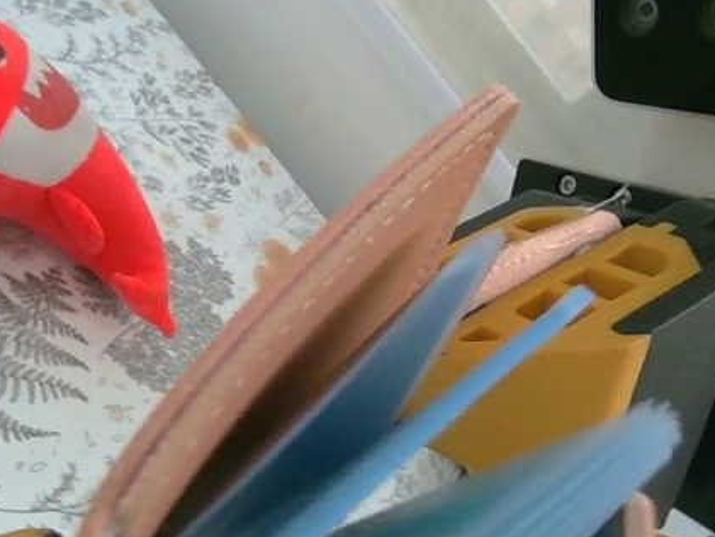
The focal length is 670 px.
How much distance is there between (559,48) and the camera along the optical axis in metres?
0.685

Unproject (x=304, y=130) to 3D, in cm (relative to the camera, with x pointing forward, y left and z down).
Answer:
(79.9, 6.4, -16.3)

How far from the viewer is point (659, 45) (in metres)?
0.151

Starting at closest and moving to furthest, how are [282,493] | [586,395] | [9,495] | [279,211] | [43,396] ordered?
[282,493], [586,395], [9,495], [43,396], [279,211]

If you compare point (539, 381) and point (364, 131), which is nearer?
point (539, 381)

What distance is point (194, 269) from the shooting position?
0.490 m

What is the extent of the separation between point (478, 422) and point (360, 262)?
63 millimetres

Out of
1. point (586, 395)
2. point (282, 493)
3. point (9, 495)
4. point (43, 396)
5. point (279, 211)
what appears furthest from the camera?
point (279, 211)

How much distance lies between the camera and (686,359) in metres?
0.120

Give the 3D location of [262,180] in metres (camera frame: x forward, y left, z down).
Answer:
(0.644, 0.092, -0.084)

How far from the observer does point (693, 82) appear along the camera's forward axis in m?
0.150

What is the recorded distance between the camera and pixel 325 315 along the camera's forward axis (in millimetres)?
62

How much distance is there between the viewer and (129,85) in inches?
22.23

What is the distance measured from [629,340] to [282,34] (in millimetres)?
730

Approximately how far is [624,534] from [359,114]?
28.69 inches

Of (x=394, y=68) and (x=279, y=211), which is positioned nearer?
(x=279, y=211)

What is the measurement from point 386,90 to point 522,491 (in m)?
0.724

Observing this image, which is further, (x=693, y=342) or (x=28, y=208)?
(x=28, y=208)

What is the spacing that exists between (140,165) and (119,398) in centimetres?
21.2

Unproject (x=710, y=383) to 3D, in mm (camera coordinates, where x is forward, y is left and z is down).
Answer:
(131, -67, 22)

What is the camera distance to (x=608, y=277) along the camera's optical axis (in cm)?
12.7

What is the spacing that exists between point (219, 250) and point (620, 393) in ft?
1.465

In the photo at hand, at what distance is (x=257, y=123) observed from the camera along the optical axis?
32.01 inches
